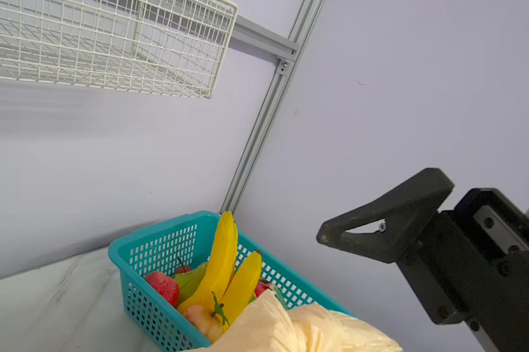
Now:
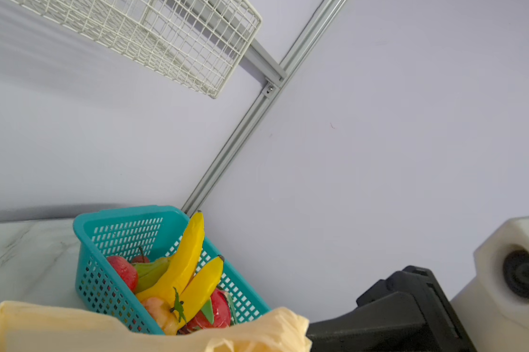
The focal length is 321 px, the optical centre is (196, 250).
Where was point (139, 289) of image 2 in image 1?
[180, 300]
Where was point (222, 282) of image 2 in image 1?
[268, 275]
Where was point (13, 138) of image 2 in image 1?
[45, 187]
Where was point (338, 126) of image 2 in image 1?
[366, 81]
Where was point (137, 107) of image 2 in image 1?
[150, 126]
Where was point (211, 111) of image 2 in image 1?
[226, 107]
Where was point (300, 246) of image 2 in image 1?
hidden
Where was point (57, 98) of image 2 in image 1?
[75, 141]
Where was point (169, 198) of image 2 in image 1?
[205, 202]
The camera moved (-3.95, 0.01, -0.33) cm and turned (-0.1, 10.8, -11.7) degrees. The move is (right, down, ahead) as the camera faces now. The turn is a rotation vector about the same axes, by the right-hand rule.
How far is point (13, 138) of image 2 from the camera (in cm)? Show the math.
Match in image 1: (45, 187)
Lens distortion: small, but non-square pixels can throw off triangulation
Estimated depth ≈ 42.6 cm
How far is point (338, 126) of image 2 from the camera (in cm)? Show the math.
Match in image 1: (366, 81)
Lens distortion: small, but non-square pixels can throw off triangulation
Estimated depth ≈ 70.0 cm
